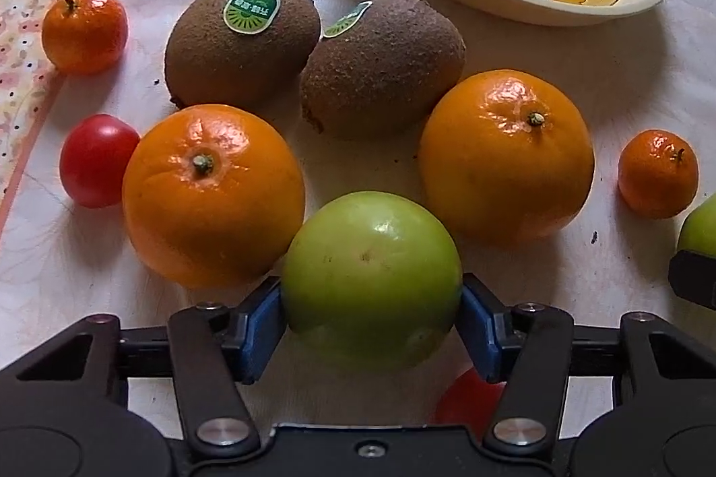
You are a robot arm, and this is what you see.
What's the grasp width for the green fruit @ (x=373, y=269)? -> 4.7 centimeters
